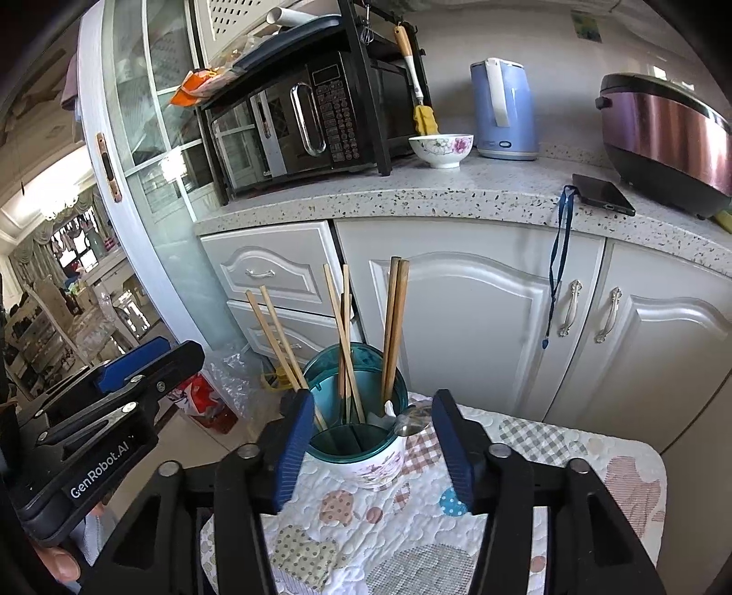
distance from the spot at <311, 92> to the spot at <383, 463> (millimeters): 604
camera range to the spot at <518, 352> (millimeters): 468
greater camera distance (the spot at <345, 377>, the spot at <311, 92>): spot at <311, 92>
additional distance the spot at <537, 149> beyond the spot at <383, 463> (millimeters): 221
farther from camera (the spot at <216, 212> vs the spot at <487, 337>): spot at <216, 212>
